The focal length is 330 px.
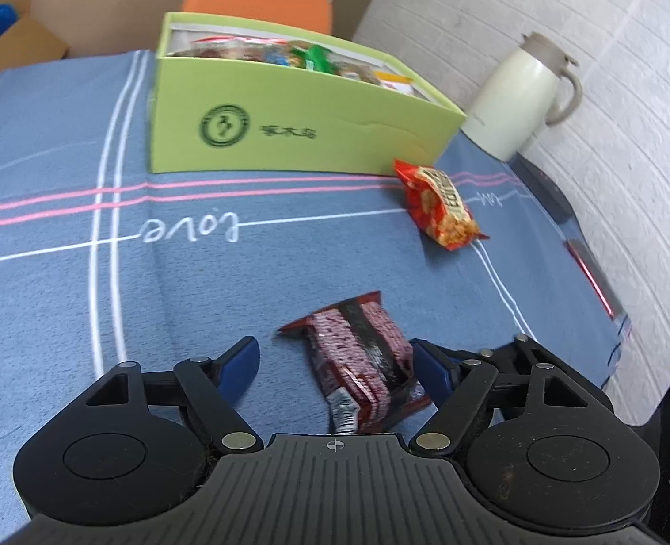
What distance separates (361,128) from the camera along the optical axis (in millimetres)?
257

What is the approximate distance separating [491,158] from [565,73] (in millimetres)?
230

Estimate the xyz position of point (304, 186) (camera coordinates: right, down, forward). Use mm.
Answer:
(-25, -71, 264)

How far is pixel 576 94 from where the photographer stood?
38.7 centimetres

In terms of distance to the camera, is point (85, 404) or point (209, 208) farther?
point (209, 208)

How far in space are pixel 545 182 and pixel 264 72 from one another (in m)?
0.553

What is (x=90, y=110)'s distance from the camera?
0.217 m

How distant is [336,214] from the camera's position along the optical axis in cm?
25.6

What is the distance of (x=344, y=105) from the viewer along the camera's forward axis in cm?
23.0

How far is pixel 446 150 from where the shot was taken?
1.460ft

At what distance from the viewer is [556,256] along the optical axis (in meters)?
0.395

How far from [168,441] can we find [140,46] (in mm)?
850

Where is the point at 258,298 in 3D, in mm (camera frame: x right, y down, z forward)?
(-43, 15, 184)

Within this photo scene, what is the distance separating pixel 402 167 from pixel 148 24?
2.353 ft

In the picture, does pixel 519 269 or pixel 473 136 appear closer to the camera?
pixel 519 269

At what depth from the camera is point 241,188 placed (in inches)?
9.16

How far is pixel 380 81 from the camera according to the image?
0.285 meters

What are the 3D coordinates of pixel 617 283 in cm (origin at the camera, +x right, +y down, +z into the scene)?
(52.6, 2.3, 44.6)

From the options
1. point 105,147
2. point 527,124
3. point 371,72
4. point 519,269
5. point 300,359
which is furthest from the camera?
point 527,124

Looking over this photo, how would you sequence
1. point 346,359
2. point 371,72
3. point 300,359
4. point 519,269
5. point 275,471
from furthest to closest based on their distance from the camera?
point 519,269 → point 371,72 → point 300,359 → point 346,359 → point 275,471

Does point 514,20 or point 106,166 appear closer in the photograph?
point 106,166

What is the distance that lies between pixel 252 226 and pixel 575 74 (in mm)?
674

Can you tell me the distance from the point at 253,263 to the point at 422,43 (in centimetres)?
87.5
